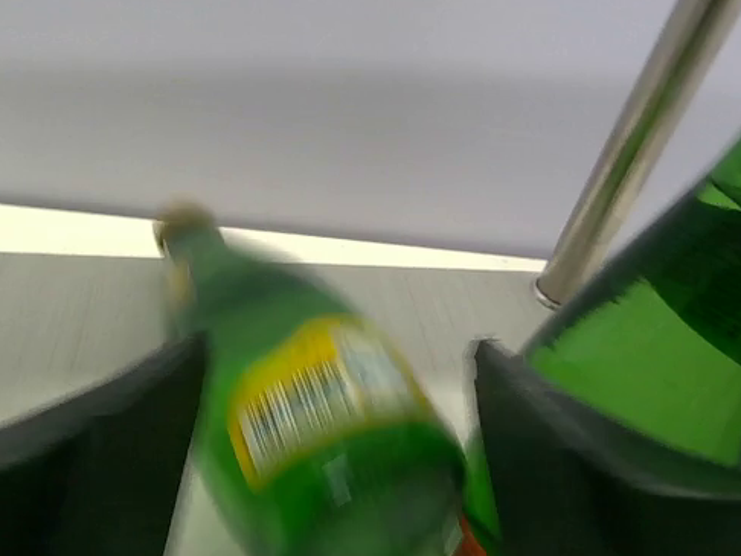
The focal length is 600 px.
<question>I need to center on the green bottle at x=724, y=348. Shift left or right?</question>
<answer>Should be right.</answer>
